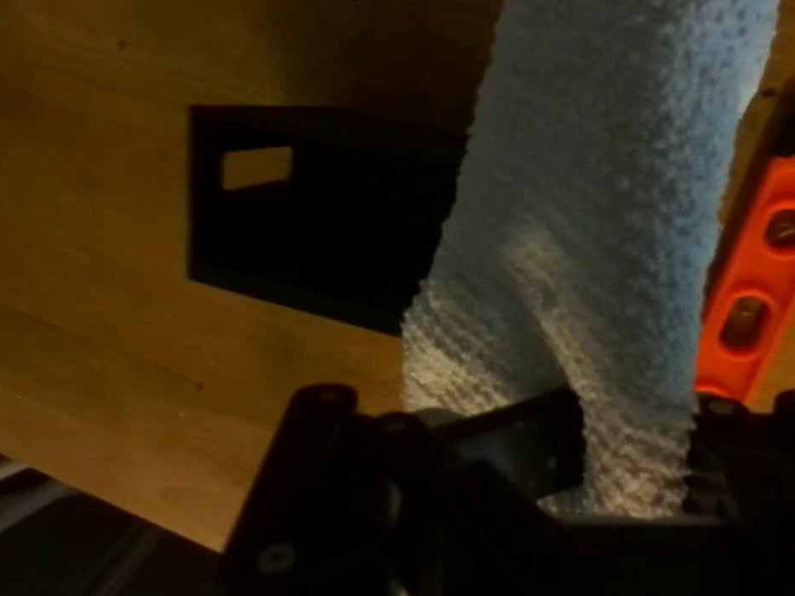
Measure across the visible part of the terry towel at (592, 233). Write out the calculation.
Physical span ≈ 5.9 cm
Edges: (455, 207), (713, 257)
Span in the image = √((713 - 455)² + (257 - 207)²) = 263 px
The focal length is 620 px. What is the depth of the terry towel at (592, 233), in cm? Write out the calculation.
Distance from the camera = focal length × physical span / span in the image = 620 × 5.9 / 263 = 13.9 cm
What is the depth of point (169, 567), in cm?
107.9
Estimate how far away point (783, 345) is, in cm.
36.0
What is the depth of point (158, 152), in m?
0.43
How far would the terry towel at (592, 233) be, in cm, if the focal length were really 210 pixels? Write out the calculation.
Distance from the camera = focal length × physical span / span in the image = 210 × 5.9 / 263 = 4.7 cm
